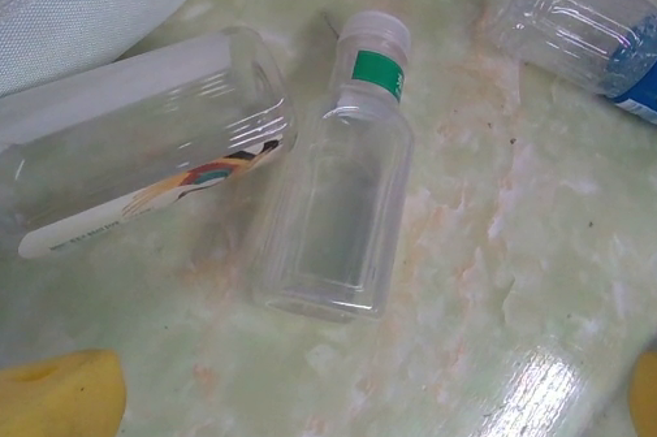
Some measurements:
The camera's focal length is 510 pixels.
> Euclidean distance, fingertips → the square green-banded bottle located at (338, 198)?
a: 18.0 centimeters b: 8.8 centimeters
a: 18.0 centimeters
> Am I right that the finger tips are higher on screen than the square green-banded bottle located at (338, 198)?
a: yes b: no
b: no
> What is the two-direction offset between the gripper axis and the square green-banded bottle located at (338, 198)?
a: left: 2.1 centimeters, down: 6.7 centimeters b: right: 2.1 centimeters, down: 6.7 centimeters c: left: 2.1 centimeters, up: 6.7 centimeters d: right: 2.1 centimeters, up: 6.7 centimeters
a: left: 2.1 centimeters, down: 6.7 centimeters
